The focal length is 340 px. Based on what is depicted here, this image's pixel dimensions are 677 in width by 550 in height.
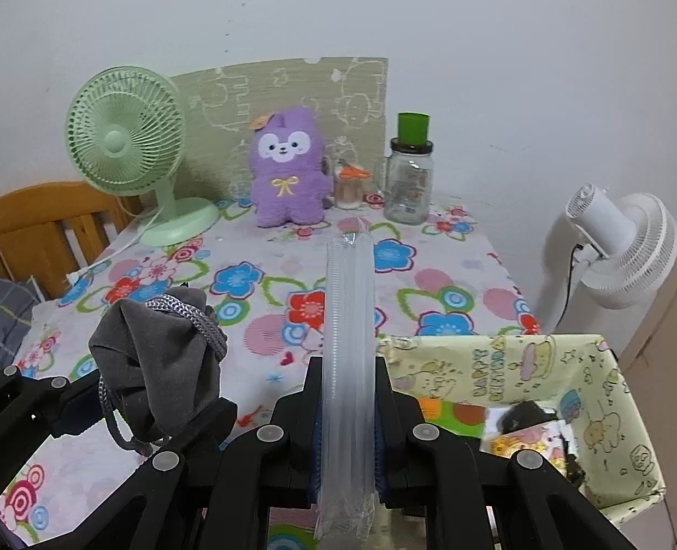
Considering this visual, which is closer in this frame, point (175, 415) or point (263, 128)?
point (175, 415)

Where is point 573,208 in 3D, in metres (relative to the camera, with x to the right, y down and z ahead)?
(0.495, -0.145, 0.577)

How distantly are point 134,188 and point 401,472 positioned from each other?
21.83 inches

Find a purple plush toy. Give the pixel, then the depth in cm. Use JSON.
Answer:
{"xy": [288, 171], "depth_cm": 53.8}

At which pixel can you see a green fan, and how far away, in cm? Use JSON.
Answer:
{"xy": [127, 138], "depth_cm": 38.7}

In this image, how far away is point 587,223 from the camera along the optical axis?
53.9 cm

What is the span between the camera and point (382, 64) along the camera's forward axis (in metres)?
0.533

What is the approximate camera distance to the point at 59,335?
357 mm

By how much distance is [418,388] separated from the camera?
0.249 metres

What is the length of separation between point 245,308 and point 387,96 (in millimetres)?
464

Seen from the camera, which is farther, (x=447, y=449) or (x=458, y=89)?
(x=458, y=89)

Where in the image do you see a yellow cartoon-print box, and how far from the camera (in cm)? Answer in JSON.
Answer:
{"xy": [594, 373], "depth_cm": 20.9}

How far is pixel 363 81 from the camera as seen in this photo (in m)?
0.555

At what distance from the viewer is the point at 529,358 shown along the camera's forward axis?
0.225 m

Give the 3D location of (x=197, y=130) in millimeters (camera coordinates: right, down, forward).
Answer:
(-288, -296, 600)

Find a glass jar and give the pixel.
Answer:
(408, 182)

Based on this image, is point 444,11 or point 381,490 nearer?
point 381,490

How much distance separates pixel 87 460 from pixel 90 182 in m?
0.428

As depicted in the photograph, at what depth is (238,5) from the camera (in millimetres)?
455

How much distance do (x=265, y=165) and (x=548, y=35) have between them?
0.638 m

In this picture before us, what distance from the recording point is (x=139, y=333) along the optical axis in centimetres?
9.2
